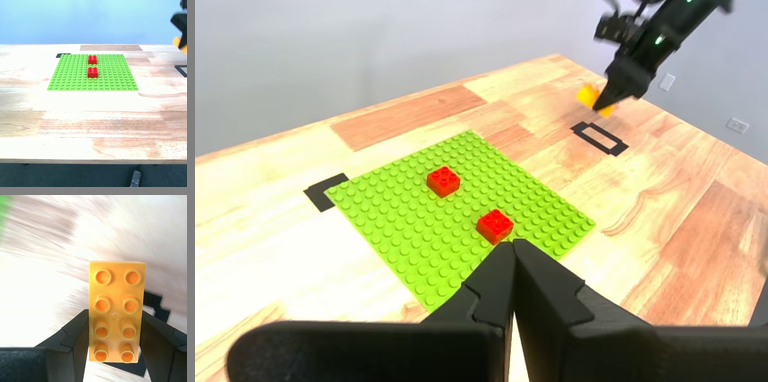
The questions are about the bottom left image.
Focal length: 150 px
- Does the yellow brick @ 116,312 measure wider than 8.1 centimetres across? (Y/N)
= N
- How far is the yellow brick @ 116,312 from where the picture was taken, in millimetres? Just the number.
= 94
